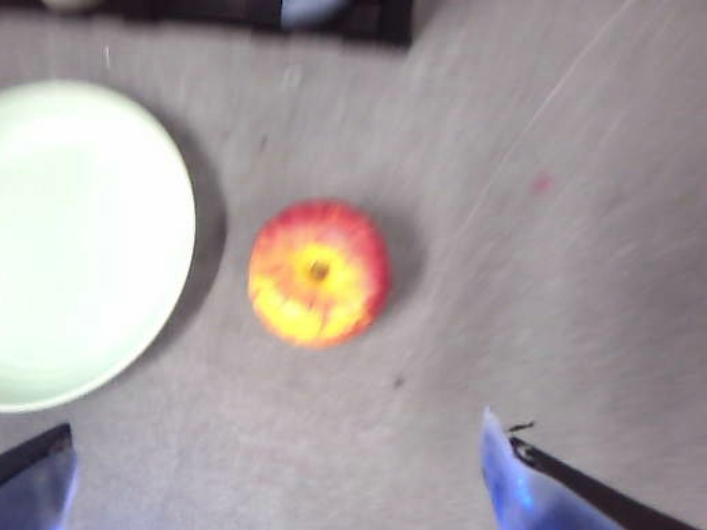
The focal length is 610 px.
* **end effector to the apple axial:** 15.8 cm.
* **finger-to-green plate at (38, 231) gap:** 30.5 cm.
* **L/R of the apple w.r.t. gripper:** Right.
